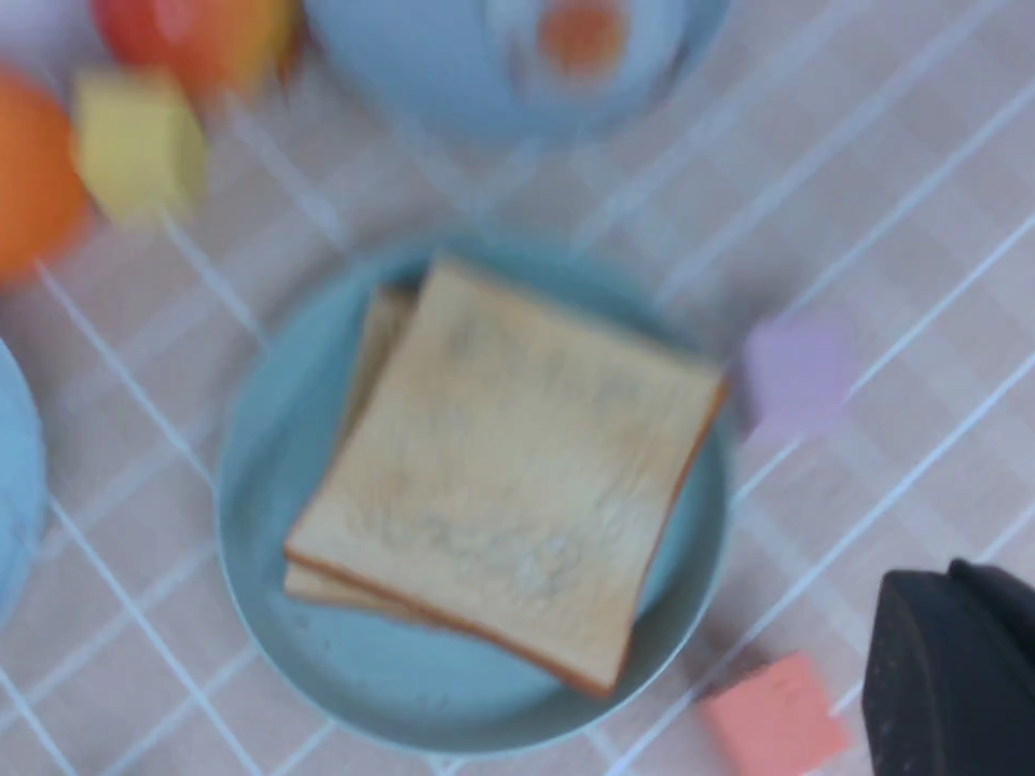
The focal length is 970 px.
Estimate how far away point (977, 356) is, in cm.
37.3
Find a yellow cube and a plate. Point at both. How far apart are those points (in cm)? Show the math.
Yellow cube: pixel (138, 146), depth ≈ 35.1 cm
Plate: pixel (295, 612), depth ≈ 33.3 cm
Gap across the image ≈ 17.5 cm
Depth gap = 35.1 - 33.3 = 1.8 cm
Distance = √(gap across the image² + depth gap²) = √(17.5² + 1.8²) = 17.6 cm
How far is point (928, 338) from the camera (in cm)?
37.4
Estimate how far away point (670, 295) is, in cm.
37.4
